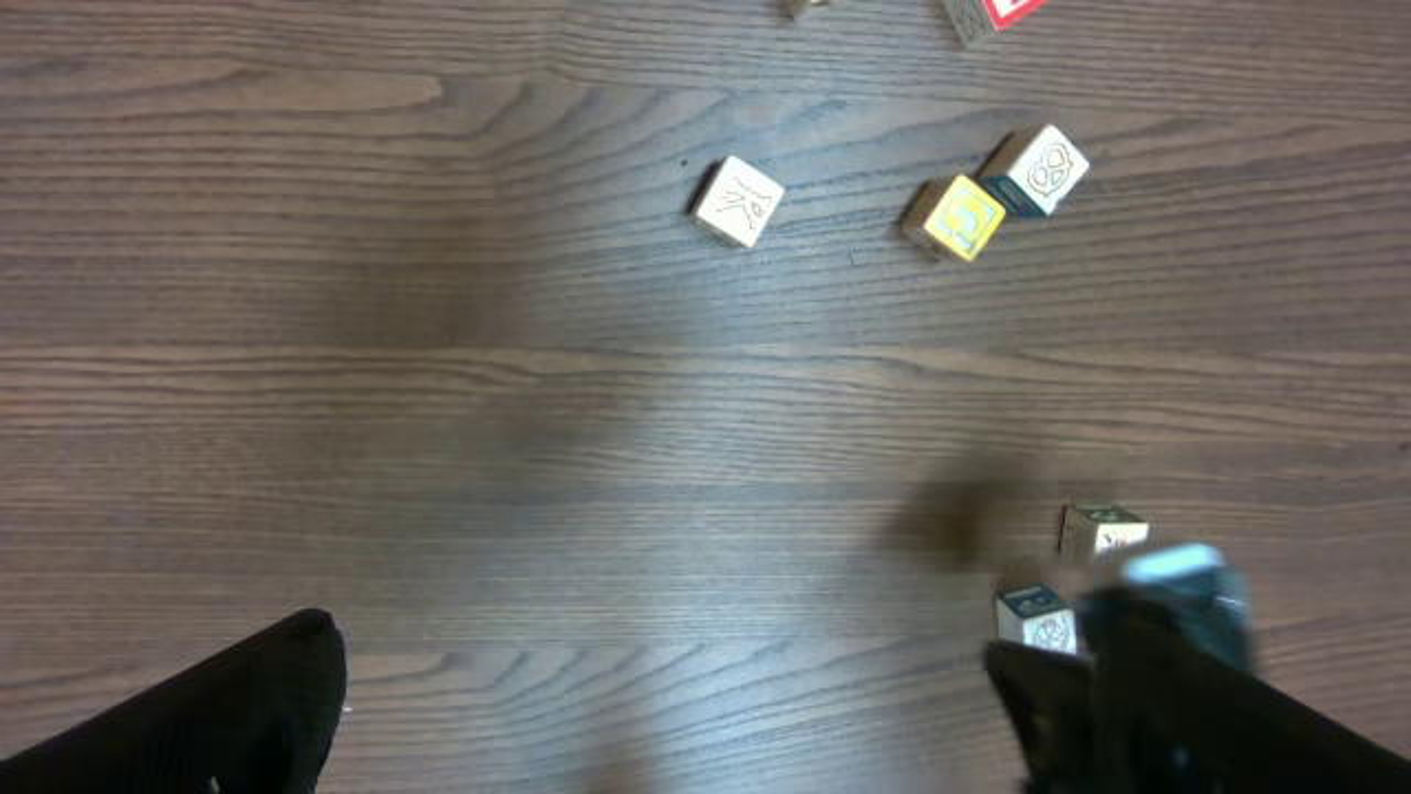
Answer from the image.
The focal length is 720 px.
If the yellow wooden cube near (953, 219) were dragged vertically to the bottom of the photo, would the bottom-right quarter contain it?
yes
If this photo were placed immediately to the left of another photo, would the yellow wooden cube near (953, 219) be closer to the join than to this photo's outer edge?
yes
